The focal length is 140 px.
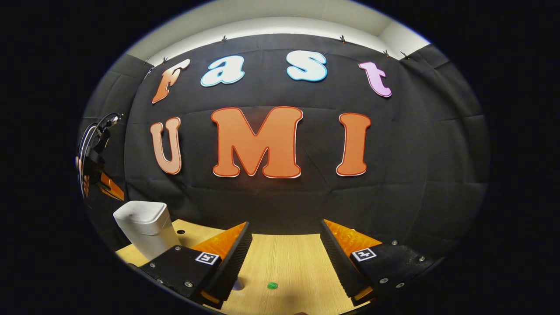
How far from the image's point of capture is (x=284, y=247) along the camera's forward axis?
1.782ft

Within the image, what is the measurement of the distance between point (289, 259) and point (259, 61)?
99.2cm

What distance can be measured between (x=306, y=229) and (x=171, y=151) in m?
0.80

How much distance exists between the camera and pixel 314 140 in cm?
50.9

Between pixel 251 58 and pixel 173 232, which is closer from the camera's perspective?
pixel 173 232

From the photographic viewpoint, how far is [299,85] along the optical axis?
48.2cm

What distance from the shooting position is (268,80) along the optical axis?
0.48 meters

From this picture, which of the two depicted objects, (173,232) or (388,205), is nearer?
(173,232)

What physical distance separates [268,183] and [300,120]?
30.1 cm

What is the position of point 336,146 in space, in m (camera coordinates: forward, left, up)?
(0.512, -0.216, 0.063)

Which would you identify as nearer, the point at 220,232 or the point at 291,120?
the point at 291,120

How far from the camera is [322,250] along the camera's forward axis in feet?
1.64

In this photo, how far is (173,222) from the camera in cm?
62.1

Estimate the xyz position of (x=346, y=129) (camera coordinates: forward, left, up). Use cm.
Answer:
(49.7, -26.1, 14.2)

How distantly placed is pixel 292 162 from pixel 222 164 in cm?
27.4

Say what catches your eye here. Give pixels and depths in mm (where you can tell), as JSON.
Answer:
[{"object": "table", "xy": [284, 262], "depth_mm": 429}, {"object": "bin", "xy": [144, 223]}]

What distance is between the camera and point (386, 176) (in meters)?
0.53

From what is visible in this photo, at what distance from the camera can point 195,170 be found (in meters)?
0.55
